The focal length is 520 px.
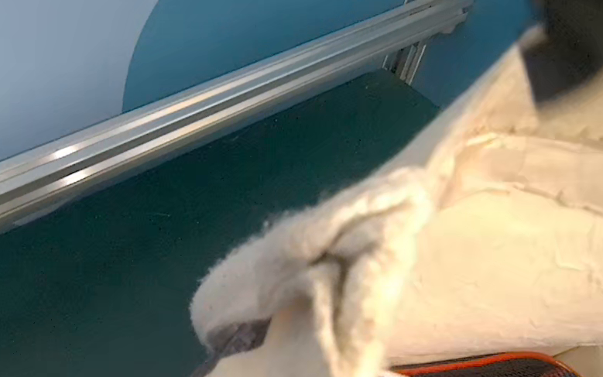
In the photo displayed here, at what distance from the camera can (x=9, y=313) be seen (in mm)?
351

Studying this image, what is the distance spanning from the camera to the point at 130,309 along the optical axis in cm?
37.9

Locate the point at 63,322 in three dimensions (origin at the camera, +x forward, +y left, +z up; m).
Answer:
(0.358, 0.179, -0.094)

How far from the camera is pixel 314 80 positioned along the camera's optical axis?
554 millimetres

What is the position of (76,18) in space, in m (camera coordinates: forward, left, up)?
(0.384, 0.170, 0.117)

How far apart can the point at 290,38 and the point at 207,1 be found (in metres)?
0.122

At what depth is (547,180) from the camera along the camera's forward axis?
6.30 inches

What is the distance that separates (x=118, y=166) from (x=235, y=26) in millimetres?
169

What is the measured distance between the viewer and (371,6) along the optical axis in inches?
24.90

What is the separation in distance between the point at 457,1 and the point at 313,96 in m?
0.198

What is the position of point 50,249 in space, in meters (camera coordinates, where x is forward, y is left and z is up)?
(0.395, 0.205, -0.047)

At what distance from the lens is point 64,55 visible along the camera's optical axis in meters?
0.392

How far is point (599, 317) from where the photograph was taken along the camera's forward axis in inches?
7.77

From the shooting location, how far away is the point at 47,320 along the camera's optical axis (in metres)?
0.355

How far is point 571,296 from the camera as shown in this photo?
0.189m
